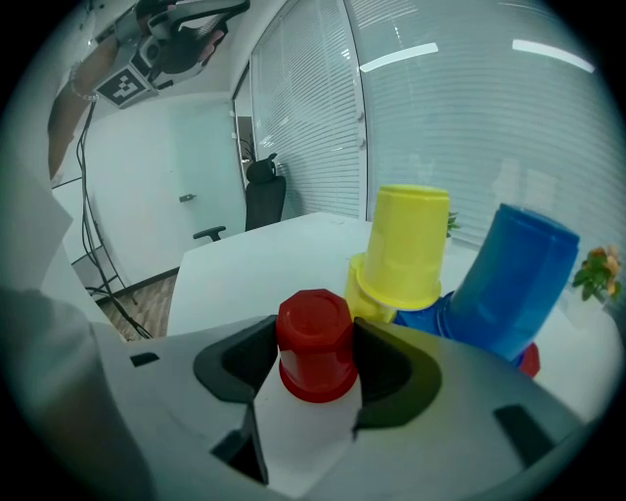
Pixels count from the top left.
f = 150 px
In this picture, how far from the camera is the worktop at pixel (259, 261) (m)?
0.325
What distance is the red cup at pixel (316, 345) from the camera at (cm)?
7.0
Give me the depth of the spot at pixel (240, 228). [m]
2.032
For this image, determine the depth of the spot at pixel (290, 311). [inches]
3.3
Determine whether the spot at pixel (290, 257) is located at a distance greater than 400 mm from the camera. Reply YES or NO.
NO.
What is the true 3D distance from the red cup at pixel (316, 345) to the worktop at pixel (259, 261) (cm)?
28.6
